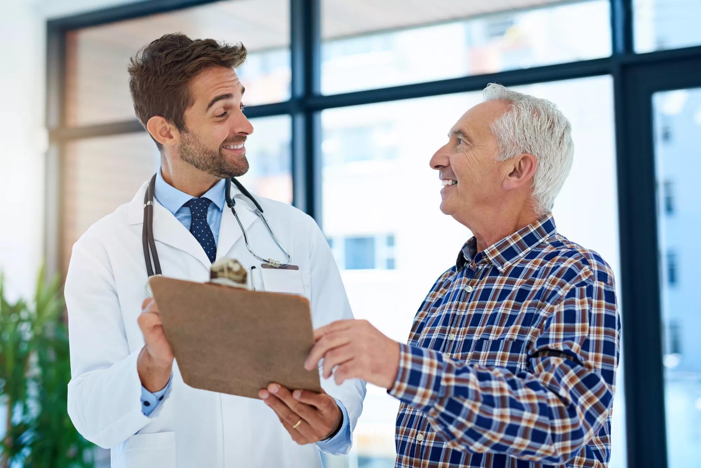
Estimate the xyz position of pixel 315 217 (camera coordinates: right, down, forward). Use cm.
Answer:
(-18, -8, 336)

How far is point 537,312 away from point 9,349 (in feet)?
9.84

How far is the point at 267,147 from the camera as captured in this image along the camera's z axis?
3492 mm

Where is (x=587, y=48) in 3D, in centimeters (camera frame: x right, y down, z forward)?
(101, -79, 286)

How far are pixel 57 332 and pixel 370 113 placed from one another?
2053 mm

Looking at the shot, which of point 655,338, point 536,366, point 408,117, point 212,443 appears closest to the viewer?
point 536,366

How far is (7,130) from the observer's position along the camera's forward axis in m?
3.89

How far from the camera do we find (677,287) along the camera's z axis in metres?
2.65

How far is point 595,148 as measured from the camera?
111 inches

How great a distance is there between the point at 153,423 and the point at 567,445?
3.03 feet

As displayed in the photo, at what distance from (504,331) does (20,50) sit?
3.77m

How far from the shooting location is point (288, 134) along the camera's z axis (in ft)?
11.3

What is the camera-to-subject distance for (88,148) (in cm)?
409

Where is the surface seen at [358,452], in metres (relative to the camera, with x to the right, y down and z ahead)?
(0.04, 1.03, 3.17)

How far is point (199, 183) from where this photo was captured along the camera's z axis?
1.71 m

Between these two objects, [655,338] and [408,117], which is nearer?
[655,338]

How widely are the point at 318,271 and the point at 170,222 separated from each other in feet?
1.28

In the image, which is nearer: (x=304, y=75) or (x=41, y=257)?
(x=304, y=75)

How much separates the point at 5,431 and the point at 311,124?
7.45ft

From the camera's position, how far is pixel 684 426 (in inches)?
103

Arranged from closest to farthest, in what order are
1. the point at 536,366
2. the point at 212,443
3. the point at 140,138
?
1. the point at 536,366
2. the point at 212,443
3. the point at 140,138

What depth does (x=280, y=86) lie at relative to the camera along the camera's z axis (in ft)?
11.4

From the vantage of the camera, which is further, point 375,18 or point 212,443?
point 375,18
